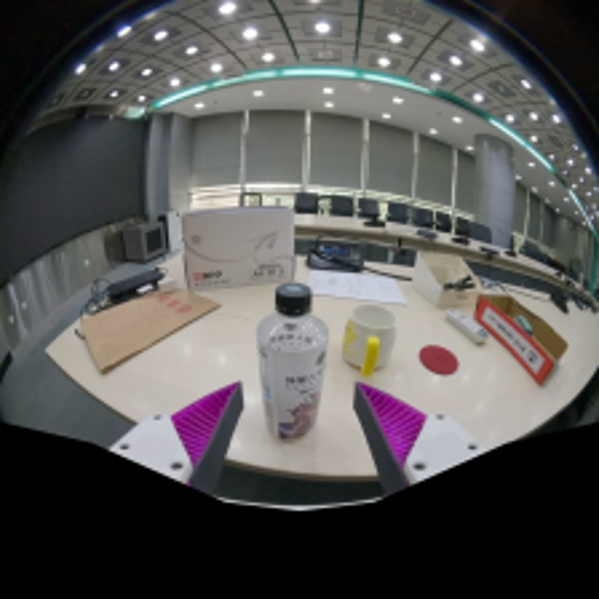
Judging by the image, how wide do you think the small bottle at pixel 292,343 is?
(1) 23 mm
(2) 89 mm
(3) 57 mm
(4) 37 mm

(3) 57 mm

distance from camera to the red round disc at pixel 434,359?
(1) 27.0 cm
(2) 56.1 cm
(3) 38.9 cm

(3) 38.9 cm

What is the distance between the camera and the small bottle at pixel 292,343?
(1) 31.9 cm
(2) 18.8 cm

(2) 18.8 cm

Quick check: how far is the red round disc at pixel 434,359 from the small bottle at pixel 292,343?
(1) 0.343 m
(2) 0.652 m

(1) 0.343 m

